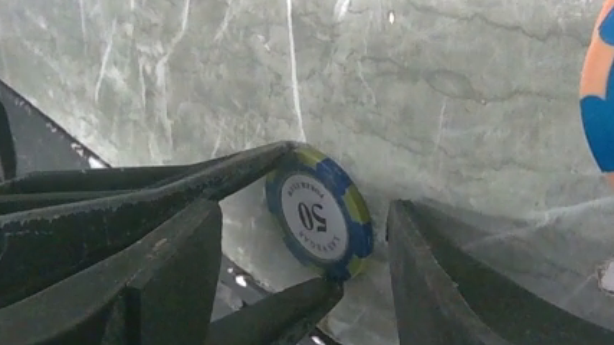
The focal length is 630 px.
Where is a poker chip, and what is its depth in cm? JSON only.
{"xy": [317, 203], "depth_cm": 17.2}
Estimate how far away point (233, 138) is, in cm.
19.6
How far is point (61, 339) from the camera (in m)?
0.07
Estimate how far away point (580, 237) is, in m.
0.12
